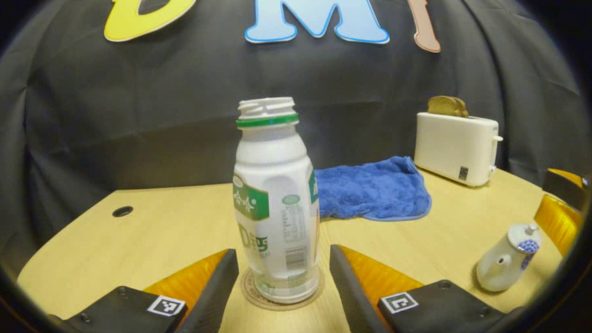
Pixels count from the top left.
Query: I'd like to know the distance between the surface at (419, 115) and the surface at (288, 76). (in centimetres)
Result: approx. 38 cm
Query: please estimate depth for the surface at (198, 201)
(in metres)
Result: approx. 0.43 m
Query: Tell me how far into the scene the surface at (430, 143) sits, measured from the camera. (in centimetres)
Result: approx. 47 cm
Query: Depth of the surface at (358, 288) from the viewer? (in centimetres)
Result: approx. 9 cm
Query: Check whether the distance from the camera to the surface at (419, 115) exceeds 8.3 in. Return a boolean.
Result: true
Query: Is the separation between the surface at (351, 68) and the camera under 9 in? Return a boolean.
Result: false
